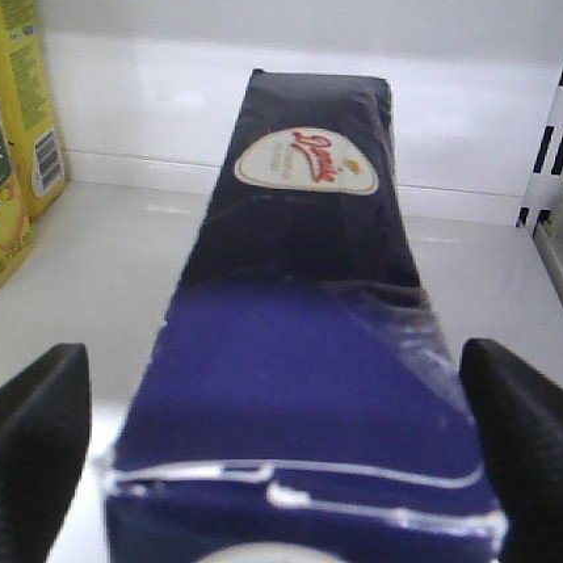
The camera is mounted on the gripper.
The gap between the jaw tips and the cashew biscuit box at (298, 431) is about 2 inches.
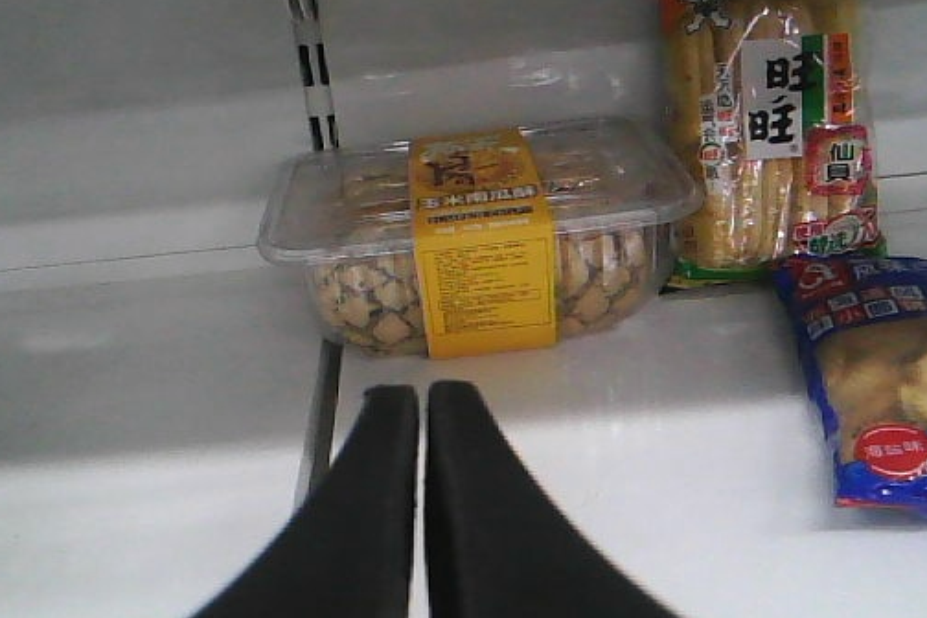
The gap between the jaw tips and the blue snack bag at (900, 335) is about 15 inches.
